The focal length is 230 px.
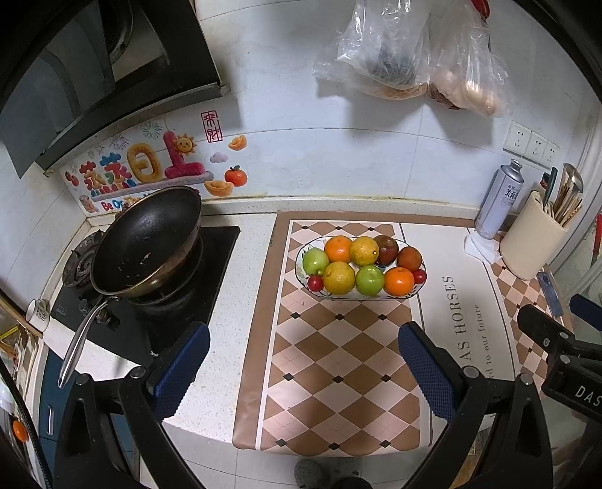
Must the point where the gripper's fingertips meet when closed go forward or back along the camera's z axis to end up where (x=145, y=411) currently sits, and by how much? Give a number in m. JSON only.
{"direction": "back", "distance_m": 0.084}

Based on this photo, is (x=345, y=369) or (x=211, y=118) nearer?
(x=345, y=369)

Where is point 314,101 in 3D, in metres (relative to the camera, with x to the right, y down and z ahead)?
(0.025, -0.317, 0.400)

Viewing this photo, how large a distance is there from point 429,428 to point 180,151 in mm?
812

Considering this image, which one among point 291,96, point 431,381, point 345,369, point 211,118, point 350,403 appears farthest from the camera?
point 211,118

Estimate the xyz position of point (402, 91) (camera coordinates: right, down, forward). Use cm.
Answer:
(18.6, -30.7, 32.1)

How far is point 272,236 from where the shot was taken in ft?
1.875

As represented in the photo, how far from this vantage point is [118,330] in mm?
408

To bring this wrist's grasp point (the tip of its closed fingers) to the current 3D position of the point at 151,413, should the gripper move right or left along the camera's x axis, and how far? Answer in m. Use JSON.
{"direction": "left", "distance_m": 0.046}

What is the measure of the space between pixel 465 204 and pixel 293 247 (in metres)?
0.524

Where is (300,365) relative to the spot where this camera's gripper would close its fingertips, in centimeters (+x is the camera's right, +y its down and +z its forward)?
(-0.4, 15.6, 23.9)

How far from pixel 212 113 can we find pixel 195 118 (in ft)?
0.151

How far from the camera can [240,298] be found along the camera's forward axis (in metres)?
0.466

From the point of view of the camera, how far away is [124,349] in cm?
37.7

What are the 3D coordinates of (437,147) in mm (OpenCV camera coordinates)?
(323, -259, 439)

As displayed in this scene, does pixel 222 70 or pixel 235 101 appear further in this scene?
pixel 235 101

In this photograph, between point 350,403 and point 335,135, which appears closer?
point 350,403

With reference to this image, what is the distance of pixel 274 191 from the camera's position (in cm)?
59.5

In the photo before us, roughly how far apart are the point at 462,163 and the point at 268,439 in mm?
730

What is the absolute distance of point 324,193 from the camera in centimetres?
58.8

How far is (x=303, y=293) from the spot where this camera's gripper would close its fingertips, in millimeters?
336

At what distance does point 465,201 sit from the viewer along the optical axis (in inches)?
21.47

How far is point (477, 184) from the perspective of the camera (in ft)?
1.615

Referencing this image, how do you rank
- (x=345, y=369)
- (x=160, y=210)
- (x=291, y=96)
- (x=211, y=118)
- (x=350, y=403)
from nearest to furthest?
(x=350, y=403), (x=345, y=369), (x=291, y=96), (x=211, y=118), (x=160, y=210)

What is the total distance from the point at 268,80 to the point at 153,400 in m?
0.509

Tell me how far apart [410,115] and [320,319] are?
47.0cm

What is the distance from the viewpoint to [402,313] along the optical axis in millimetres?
416
